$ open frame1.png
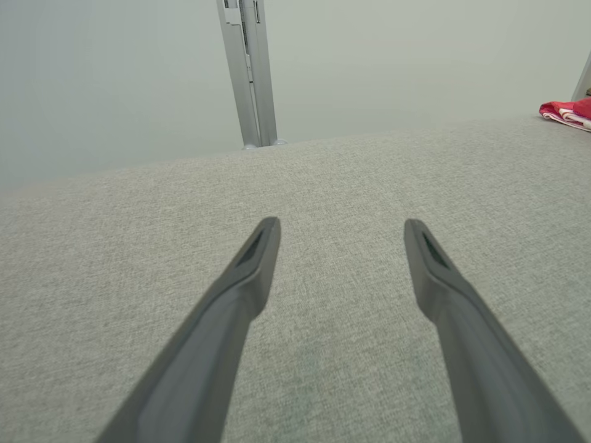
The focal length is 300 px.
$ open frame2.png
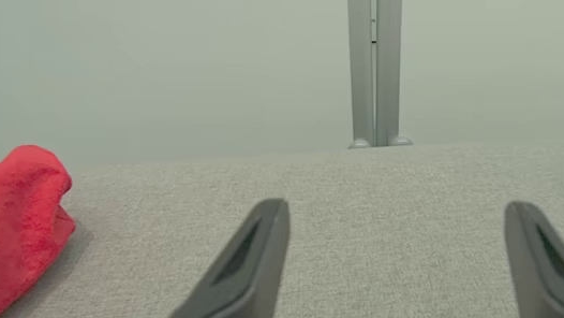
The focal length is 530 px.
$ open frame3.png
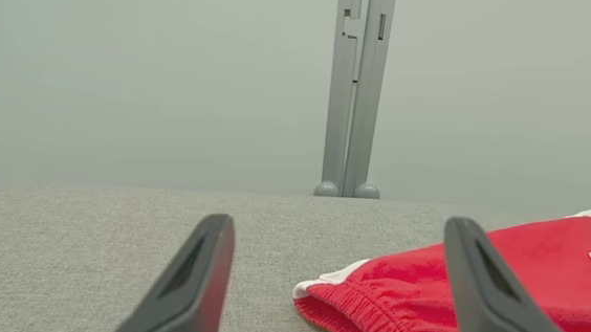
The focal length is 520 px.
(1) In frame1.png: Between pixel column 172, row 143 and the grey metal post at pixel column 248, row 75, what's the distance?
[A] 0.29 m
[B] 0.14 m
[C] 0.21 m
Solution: C
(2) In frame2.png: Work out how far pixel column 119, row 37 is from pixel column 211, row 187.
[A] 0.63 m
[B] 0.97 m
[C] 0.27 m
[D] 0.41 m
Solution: D
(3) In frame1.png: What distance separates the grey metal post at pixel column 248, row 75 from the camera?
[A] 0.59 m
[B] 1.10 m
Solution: A
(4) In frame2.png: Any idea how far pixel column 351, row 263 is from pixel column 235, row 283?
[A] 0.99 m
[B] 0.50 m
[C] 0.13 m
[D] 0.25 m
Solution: D
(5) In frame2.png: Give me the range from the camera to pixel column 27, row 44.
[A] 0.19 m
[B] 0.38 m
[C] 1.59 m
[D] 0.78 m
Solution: D
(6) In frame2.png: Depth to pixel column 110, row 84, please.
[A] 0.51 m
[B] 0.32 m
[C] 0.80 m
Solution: C
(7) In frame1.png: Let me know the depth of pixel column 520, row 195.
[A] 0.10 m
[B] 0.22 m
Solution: B
